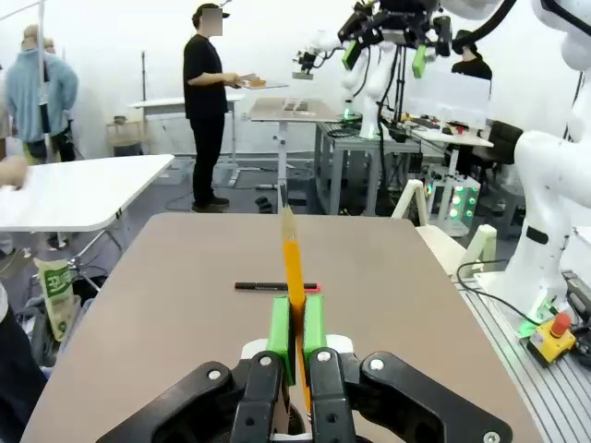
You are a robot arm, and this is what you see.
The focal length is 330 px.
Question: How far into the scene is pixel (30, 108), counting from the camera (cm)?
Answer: Around 174.8 cm.

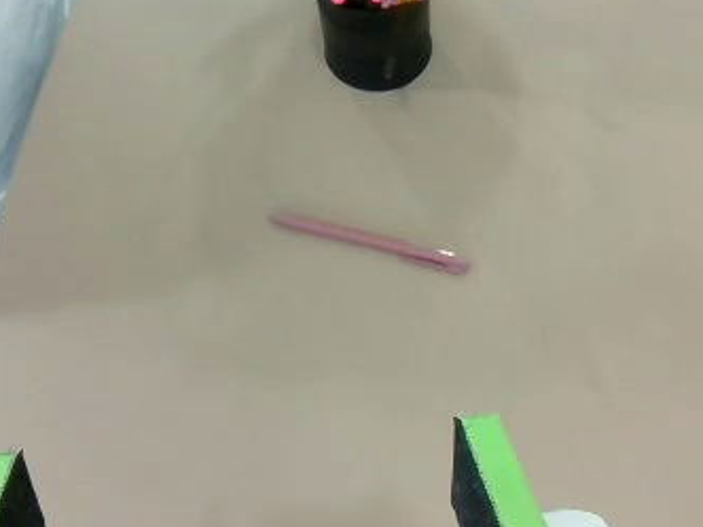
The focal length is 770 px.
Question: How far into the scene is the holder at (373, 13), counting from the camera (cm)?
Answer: Around 46.6 cm.

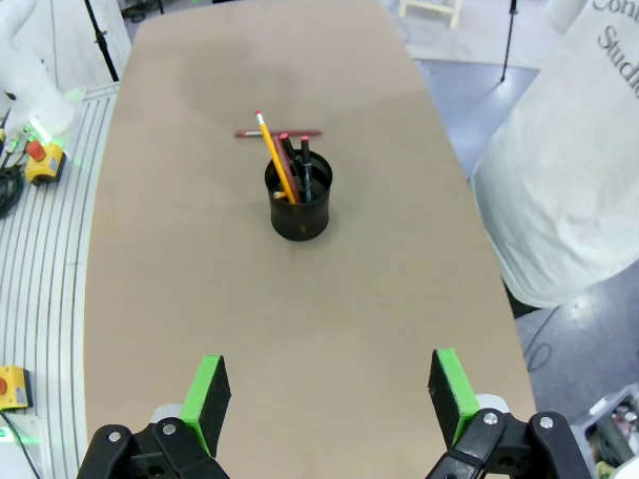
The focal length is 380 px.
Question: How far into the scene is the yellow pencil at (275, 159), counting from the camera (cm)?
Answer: Around 44.0 cm.

